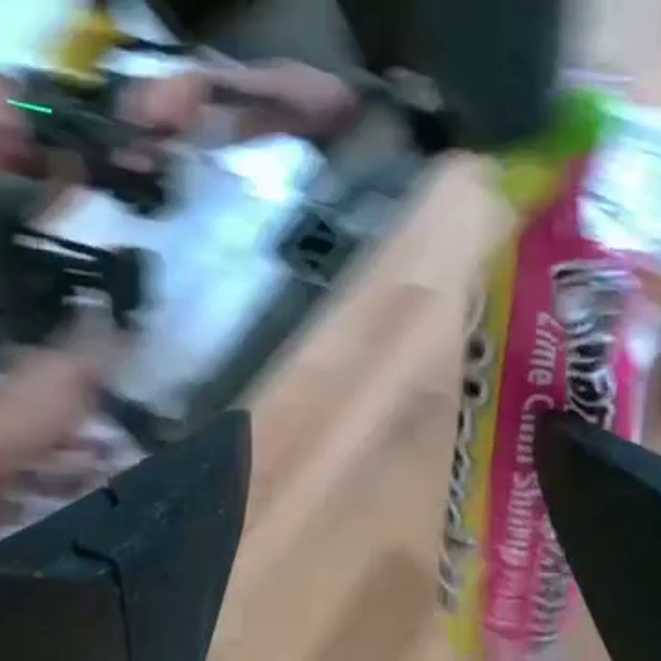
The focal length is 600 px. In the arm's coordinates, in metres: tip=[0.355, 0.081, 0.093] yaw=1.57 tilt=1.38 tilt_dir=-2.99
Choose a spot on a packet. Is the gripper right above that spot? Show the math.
Packet: pixel (515, 395)
Spot straight below the gripper: below the picture
Error right in the picture ≈ 0.021 m
Error up in the picture ≈ 0.002 m
Picture right, in the arm's axes = (cos(yaw), sin(yaw)) = (cos(1.57), sin(1.57)) = (0.001, 1.000)
Picture up, in the arm's axes = (-sin(yaw), cos(yaw)) = (-1.000, 0.001)
Move = error right × picture right + error up × picture up = 0.021 × (0.001, 1.000) + 0.002 × (-1.000, 0.001) = (-0.002, 0.021) m
Goal = tip + move = (0.355, 0.081) + (-0.002, 0.021) = (0.353, 0.102) m
Distance to move = √((-0.002)² + 0.021²) = 0.021 m
Lined up (within 0.02 m)? 0.021 ≥ 0.02, so no
